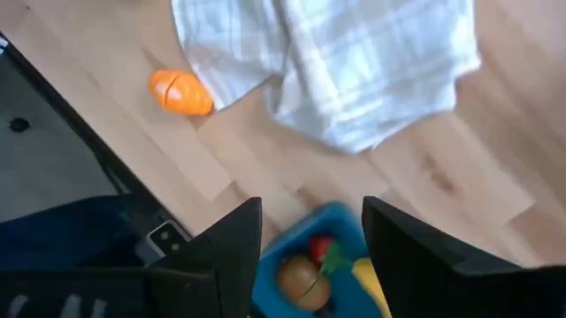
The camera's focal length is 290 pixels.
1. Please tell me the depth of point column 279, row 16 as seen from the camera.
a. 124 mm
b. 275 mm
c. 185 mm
b
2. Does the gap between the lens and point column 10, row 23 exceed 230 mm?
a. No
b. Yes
b
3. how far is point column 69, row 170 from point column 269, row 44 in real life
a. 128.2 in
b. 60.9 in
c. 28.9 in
b
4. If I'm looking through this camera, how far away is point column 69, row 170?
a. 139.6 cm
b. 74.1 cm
a
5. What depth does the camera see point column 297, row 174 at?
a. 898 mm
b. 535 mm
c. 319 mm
c
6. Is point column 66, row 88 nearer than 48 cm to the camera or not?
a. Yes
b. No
a
